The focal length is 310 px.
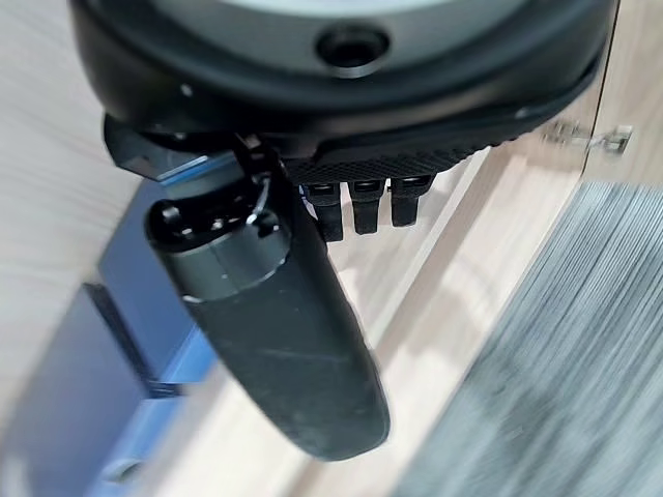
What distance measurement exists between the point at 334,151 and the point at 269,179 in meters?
0.01

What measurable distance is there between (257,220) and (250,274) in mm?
11

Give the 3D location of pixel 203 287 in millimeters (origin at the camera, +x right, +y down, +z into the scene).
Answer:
(-26, 6, 64)

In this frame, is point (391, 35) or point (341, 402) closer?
point (391, 35)

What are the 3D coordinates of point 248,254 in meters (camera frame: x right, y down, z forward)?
(-0.016, -0.001, 0.063)

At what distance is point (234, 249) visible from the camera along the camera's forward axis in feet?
0.20

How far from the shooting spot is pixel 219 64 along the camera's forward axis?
0.05 meters

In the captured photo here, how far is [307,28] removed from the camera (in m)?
0.04

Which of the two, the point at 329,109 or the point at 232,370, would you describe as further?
the point at 232,370

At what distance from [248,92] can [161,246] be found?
34 millimetres

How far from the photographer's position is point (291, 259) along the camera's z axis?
0.221ft

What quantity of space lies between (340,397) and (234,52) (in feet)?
0.26

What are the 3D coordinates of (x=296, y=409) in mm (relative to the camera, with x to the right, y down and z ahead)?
(-9, 41, 84)

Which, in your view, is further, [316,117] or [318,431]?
[318,431]

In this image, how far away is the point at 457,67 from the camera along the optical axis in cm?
4.8

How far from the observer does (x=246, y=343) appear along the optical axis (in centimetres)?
7.2

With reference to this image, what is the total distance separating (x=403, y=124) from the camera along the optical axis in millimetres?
56

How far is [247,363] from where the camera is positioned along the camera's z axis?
7.5cm

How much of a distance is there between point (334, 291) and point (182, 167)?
43 mm

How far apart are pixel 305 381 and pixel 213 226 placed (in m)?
0.04

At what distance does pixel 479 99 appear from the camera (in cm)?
5.3
